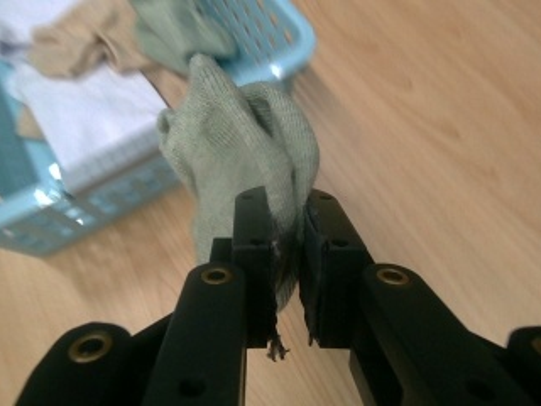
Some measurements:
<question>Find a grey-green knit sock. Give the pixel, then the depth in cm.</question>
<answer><244, 142>, 10 cm</answer>
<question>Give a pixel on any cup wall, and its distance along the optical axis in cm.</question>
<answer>This photo doesn't show any cup wall.</answer>
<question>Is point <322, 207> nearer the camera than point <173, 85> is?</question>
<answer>Yes</answer>
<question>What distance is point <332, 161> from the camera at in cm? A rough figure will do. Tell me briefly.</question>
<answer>That's 26 cm.</answer>
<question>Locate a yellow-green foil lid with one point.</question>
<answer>I don't see the yellow-green foil lid anywhere in the frame.</answer>
